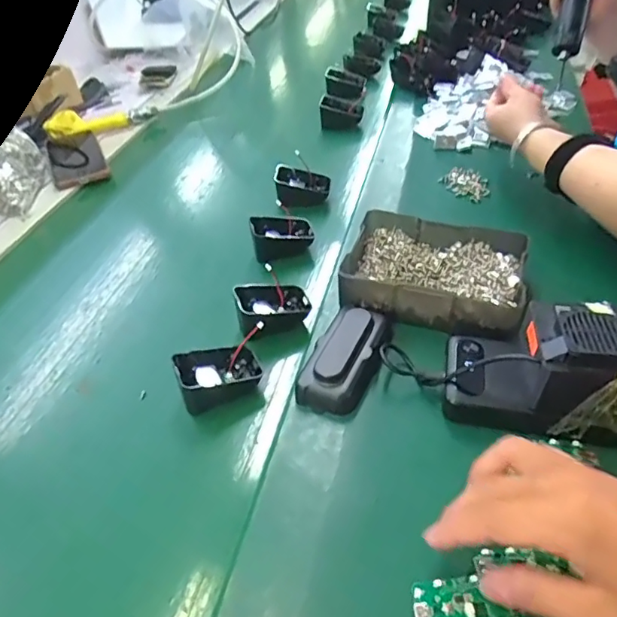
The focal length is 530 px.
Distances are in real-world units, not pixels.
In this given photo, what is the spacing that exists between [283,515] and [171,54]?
3.604 ft

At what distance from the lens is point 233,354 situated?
450 mm

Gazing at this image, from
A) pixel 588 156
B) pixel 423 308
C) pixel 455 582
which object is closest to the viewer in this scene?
pixel 455 582

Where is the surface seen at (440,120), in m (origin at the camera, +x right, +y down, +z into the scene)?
(0.199, -0.284, 0.796)

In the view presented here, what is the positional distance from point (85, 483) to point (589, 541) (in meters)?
0.628

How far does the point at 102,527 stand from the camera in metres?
0.667

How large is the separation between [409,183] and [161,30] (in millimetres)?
836

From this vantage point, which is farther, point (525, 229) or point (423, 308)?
point (525, 229)

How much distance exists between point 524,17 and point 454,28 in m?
0.215

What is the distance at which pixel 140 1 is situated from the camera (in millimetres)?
1261

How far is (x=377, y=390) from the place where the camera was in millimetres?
431

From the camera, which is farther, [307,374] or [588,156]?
[588,156]

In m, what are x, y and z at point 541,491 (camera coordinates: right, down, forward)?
(0.117, 0.092, 0.265)

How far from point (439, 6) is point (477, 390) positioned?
1.070 m

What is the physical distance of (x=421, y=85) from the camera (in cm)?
88.9

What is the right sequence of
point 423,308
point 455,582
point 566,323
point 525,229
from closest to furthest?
point 455,582
point 566,323
point 423,308
point 525,229

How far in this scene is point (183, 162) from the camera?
0.954 meters

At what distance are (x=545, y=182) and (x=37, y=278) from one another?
26.98 inches

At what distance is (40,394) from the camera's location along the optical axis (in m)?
0.469

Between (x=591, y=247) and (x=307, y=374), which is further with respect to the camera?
(x=591, y=247)

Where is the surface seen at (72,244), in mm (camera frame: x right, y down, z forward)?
(-355, -96, 795)

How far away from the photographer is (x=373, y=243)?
544 mm

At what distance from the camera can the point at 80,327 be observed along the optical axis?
1.738 ft
